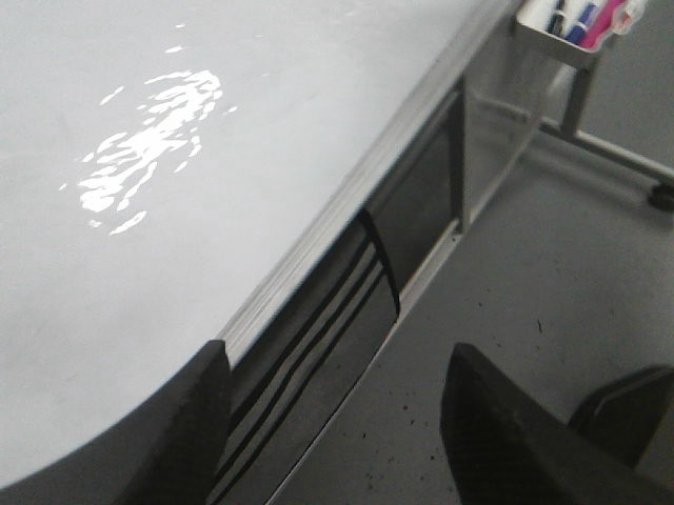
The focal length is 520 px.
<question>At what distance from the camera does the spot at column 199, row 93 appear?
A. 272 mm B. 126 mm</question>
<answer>A</answer>
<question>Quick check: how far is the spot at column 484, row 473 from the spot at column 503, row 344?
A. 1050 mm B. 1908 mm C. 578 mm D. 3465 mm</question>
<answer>A</answer>
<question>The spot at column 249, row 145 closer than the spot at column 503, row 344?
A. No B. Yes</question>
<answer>B</answer>
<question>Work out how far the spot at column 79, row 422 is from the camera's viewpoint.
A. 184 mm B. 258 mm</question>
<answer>B</answer>
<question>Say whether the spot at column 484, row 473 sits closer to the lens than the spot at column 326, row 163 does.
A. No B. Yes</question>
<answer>B</answer>
